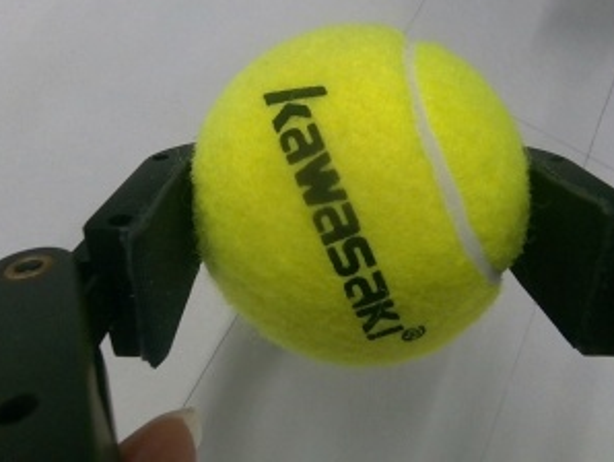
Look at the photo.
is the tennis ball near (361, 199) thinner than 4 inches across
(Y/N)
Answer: Y.
